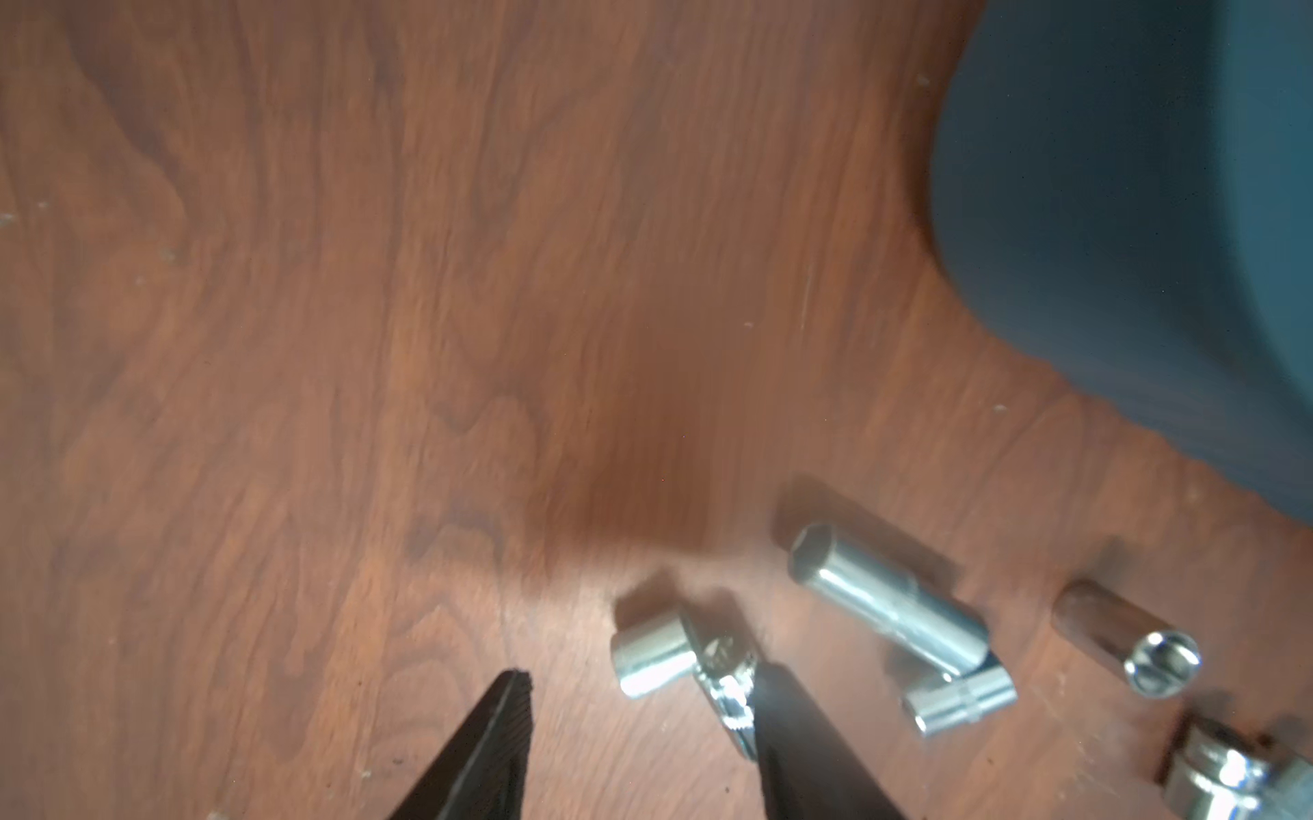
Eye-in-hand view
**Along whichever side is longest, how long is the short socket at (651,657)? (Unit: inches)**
0.8 inches

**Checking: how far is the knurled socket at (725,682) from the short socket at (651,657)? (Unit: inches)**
0.8 inches

